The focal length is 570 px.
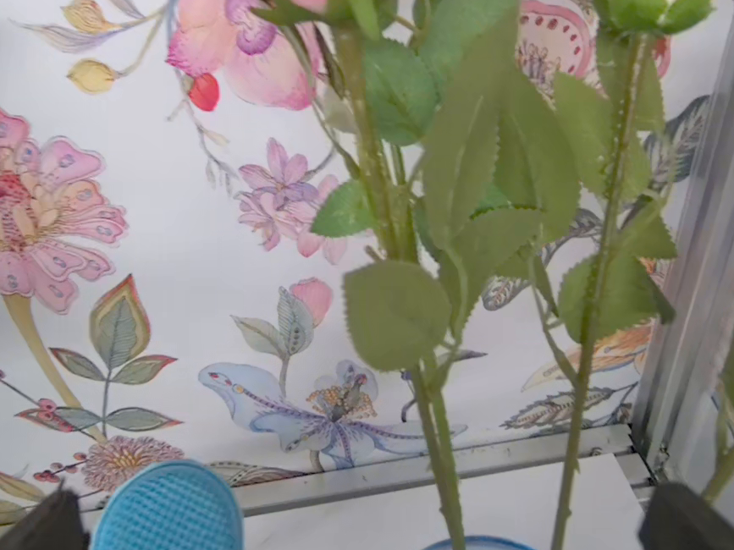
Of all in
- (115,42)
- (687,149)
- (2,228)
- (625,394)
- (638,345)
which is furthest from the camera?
(625,394)

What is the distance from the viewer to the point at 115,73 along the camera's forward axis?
1.032 ft

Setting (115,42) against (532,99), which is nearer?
(532,99)

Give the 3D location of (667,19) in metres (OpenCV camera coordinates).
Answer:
(0.095, -0.076, 0.174)

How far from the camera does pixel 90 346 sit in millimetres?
427

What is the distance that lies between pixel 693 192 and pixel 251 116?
31.9 cm

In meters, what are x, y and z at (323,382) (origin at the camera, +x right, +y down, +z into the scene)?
(-0.036, 0.080, 0.480)

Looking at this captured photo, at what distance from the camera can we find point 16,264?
1.243 ft

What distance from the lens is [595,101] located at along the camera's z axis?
7.22 inches

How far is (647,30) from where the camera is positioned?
7.00 inches

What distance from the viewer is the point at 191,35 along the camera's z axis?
12.13 inches

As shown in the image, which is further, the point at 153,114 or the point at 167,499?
the point at 153,114

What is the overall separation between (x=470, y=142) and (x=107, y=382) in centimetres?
37.4

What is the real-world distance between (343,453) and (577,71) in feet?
1.19

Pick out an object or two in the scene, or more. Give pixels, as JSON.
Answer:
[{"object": "rose stems", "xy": [437, 430]}]

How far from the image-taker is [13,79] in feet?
1.02

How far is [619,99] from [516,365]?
1.118ft

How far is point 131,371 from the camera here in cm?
44.5
